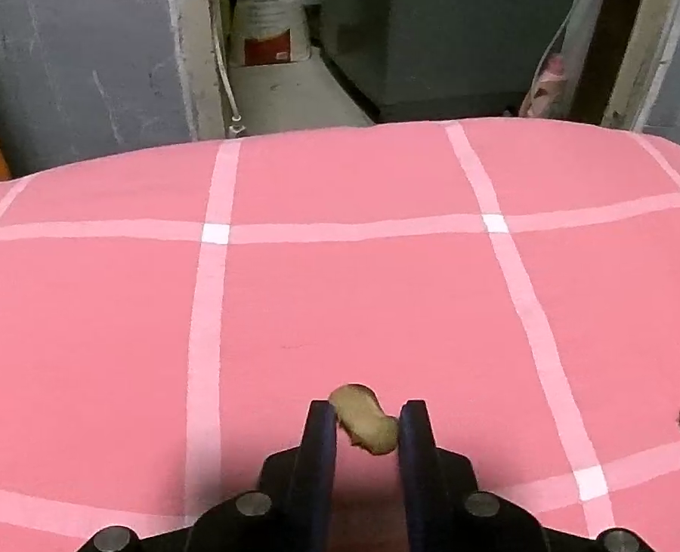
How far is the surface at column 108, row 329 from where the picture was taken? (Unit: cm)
13.3 centimetres
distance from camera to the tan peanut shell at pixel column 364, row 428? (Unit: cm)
11.5 centimetres
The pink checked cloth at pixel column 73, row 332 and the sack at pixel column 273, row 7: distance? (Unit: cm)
136.3 centimetres
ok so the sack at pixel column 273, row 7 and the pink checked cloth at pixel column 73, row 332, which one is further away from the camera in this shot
The sack
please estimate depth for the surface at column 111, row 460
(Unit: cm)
10.8 centimetres
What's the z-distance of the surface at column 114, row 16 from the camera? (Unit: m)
0.406 metres
